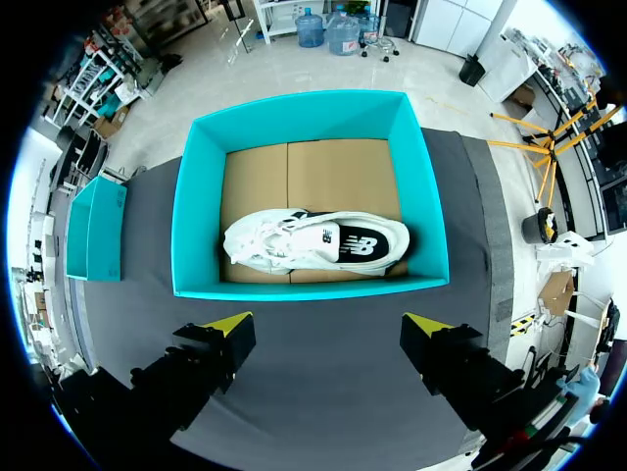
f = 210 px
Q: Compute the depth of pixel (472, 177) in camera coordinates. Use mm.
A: Roughly 379 millimetres from the viewpoint.
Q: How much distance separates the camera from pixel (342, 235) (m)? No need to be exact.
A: Around 0.31 metres.
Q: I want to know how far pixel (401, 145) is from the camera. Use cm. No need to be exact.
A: 32 centimetres, roughly.
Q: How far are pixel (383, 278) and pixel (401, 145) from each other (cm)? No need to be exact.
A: Approximately 24 centimetres.
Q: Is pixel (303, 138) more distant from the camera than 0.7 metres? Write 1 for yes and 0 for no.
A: 0
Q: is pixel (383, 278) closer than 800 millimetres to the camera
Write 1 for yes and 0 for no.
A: 1
